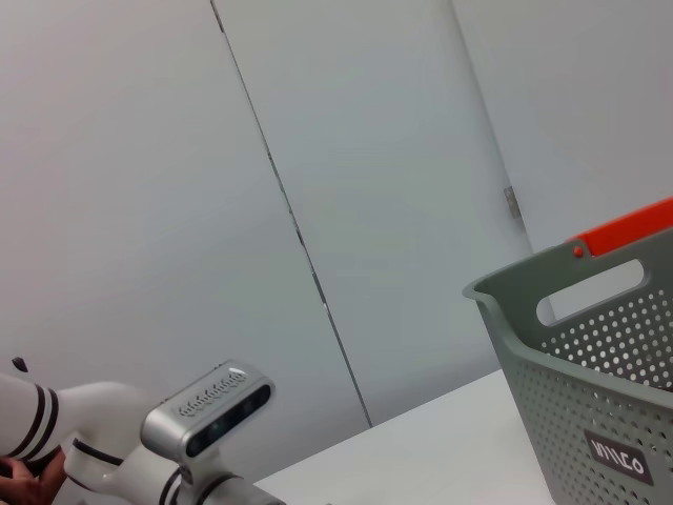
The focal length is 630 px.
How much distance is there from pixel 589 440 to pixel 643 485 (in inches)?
1.85

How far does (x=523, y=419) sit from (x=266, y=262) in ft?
1.523

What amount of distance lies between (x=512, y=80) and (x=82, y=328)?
65.1 centimetres

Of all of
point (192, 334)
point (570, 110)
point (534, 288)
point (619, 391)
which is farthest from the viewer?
point (192, 334)

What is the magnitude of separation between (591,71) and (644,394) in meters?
0.469

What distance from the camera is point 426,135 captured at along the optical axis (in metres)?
0.872

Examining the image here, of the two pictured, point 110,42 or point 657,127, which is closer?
point 657,127

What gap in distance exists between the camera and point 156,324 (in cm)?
86.9

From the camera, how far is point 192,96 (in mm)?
845

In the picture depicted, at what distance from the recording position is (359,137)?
866 mm

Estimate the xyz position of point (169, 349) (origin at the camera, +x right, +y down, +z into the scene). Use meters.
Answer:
(-0.237, 0.131, 0.874)

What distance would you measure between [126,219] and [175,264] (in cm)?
8.7

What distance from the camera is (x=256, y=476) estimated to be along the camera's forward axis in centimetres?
89.8

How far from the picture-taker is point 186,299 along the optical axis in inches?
34.20

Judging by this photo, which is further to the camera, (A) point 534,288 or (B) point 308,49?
(B) point 308,49

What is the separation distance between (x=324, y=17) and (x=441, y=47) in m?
0.161

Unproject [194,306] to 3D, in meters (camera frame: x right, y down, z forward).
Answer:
(-0.204, 0.071, 0.870)

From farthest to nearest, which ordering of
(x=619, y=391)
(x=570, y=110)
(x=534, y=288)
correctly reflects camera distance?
1. (x=570, y=110)
2. (x=534, y=288)
3. (x=619, y=391)

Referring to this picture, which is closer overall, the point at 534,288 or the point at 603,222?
the point at 534,288

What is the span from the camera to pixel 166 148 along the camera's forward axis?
0.848 metres

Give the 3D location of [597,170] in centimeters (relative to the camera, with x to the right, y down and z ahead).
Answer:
(28.7, -9.4, 72.4)

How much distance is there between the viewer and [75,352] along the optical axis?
2.843 ft

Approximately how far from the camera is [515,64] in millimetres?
799
